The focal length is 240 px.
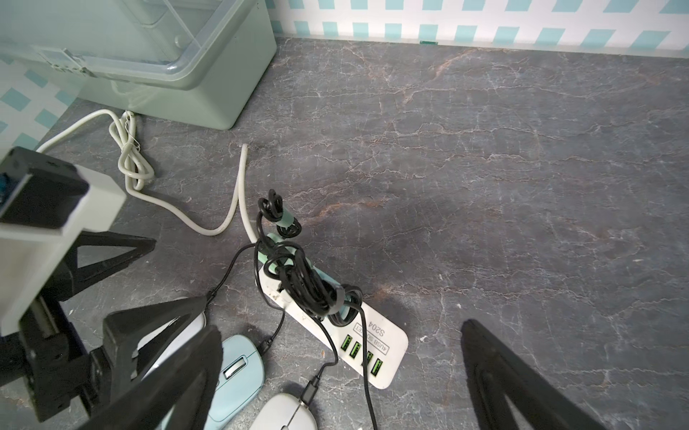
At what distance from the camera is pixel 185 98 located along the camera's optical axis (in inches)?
12.49

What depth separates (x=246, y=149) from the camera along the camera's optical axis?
34.7cm

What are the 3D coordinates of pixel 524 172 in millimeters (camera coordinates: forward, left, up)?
(290, -224, 39)

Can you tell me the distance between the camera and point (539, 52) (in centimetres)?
35.8

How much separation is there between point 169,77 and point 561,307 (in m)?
0.475

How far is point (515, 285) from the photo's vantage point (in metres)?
0.245

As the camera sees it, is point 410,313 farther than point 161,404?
Yes

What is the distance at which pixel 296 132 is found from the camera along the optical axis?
367 millimetres

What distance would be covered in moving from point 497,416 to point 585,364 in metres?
0.225

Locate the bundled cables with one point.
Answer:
(306, 286)

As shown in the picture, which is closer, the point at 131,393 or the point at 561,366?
the point at 131,393

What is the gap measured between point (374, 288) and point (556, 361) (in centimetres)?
17.1

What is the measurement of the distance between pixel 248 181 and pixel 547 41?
515 mm

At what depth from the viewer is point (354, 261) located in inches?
10.98

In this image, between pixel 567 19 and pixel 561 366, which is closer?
pixel 561 366

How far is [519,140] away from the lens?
30.7cm

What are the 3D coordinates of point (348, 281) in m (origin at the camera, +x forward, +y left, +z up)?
(0.271, -0.011, -0.077)

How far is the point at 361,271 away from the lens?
0.273 metres
